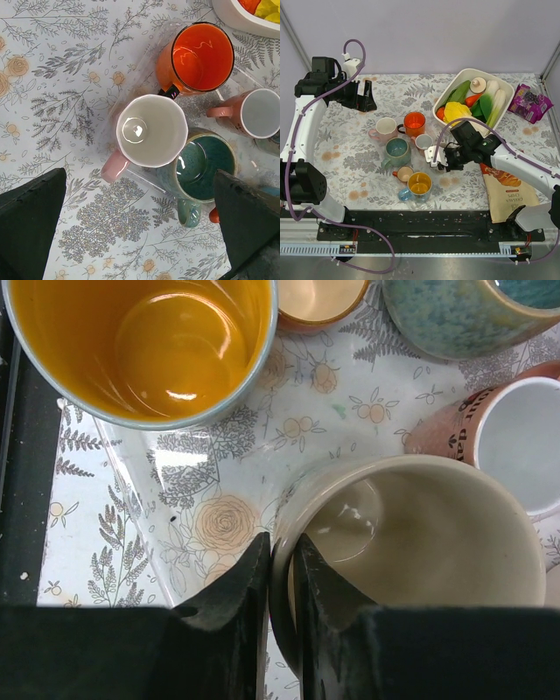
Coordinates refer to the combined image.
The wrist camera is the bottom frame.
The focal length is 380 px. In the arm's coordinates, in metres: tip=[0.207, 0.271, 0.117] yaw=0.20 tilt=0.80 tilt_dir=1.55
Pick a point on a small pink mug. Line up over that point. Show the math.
Small pink mug: at (521, 437)
Spot straight below the gripper: (248, 506)
Error right in the picture: about 0.137 m
Error up in the picture: about 0.043 m
Picture right, in the arm's axes = (cos(yaw), sin(yaw)) = (cos(0.20), sin(0.20)) = (0.980, 0.199)
Picture up, in the arm's axes = (-sin(yaw), cos(yaw)) = (-0.199, 0.980)
Move = error right * picture right + error up * picture up = 0.137 * (0.980, 0.199) + 0.043 * (-0.199, 0.980) = (0.126, 0.069) m
Target = tip + move = (0.207, 0.271) + (0.126, 0.069) = (0.333, 0.340) m
Distance to move = sqrt(0.126^2 + 0.069^2) = 0.144 m
Lined up before moving (within 0.02 m)? 0.144 >= 0.02, so no
